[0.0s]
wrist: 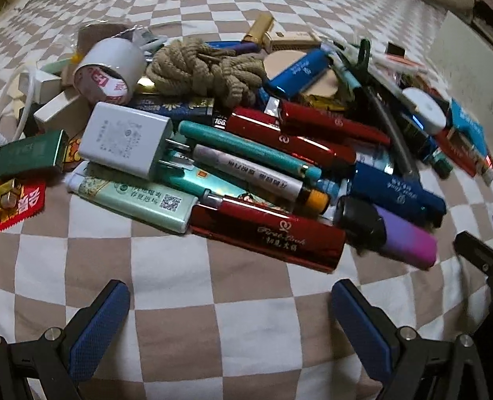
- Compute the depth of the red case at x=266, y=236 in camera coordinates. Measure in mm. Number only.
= 116
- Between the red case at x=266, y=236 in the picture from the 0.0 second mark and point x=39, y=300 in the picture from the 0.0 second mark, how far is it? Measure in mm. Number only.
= 128
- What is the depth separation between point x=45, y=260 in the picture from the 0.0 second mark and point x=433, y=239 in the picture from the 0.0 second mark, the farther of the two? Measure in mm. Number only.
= 30
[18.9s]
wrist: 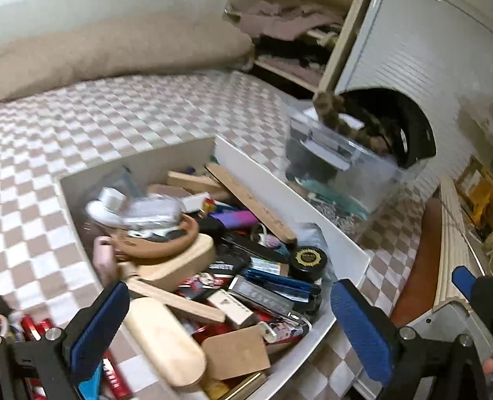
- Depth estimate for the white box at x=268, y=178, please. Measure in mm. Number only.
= 343
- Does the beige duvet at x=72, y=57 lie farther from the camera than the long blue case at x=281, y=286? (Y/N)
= Y.
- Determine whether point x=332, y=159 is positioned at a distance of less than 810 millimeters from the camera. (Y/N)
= Y.
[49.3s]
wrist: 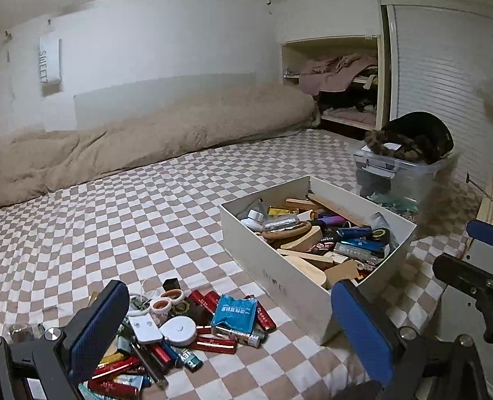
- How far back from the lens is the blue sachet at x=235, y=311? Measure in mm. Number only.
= 347
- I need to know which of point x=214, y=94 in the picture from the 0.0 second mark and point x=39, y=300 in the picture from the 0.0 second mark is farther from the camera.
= point x=214, y=94 in the picture from the 0.0 second mark
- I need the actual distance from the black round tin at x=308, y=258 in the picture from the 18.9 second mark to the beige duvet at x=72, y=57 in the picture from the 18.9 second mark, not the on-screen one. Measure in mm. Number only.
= 943
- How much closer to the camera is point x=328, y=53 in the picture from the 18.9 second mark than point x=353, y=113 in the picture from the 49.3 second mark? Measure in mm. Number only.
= 276
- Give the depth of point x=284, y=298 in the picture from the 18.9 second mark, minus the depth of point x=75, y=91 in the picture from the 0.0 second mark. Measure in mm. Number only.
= 96
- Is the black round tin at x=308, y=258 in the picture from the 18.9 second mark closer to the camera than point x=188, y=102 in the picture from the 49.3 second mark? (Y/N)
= Y.
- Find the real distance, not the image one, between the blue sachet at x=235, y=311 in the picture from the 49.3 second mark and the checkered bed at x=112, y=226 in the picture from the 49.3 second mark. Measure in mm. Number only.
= 454
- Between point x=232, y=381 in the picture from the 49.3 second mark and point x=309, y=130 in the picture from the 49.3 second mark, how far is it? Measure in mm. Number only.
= 1364
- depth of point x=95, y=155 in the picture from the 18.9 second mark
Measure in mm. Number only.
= 427
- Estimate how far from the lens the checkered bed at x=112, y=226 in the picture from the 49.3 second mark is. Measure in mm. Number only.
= 605
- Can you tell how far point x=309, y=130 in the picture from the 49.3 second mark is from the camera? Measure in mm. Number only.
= 1384
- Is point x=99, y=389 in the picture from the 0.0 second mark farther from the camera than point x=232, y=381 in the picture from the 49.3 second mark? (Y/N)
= N.
